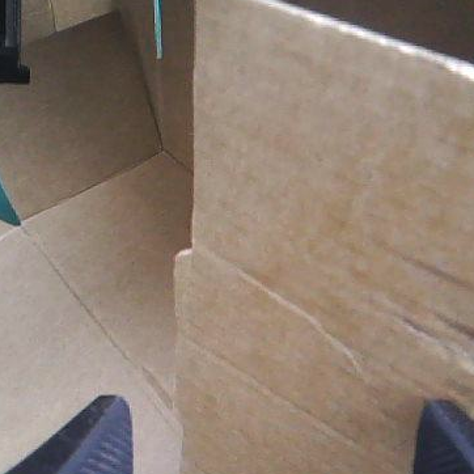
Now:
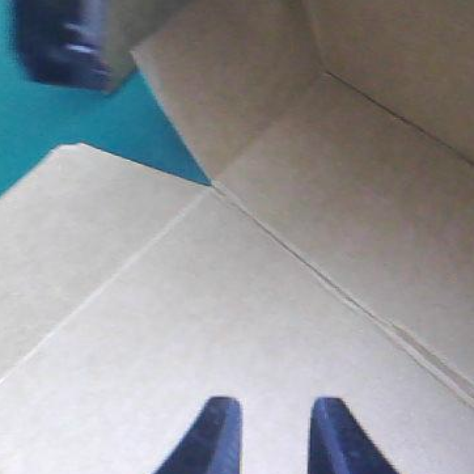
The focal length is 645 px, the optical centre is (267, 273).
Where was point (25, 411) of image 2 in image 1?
out of view
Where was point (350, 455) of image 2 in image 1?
on the gripper
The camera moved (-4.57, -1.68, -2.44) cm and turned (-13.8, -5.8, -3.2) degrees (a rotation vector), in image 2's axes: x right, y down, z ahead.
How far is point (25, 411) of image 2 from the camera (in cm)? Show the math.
Same point in image 1: out of view, so can't triangulate
Depth by eye ≈ 31.8 cm
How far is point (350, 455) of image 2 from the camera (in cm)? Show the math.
Same point in image 1: it moves with the camera, so can't triangulate
Depth by eye ≈ 9.5 cm
